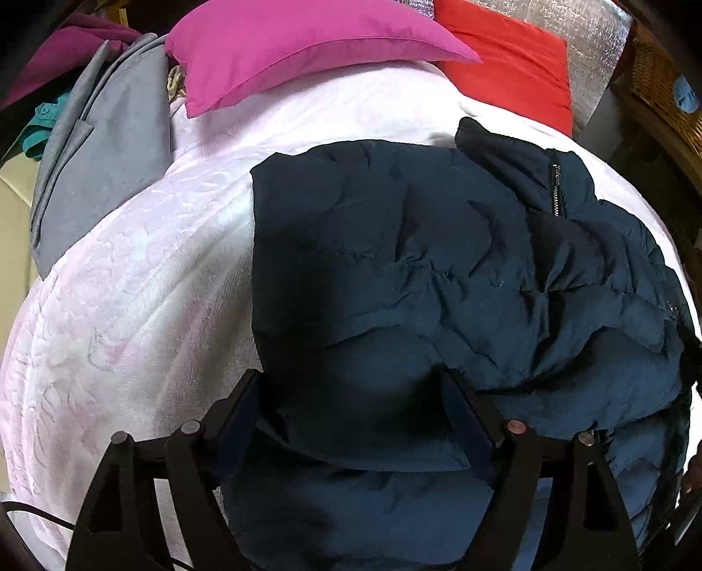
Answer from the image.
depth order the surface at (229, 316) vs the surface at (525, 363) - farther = surface at (229, 316)
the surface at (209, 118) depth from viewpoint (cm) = 28
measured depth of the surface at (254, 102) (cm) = 27
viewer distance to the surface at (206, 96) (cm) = 17
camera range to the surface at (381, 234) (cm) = 14
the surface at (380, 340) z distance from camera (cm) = 12
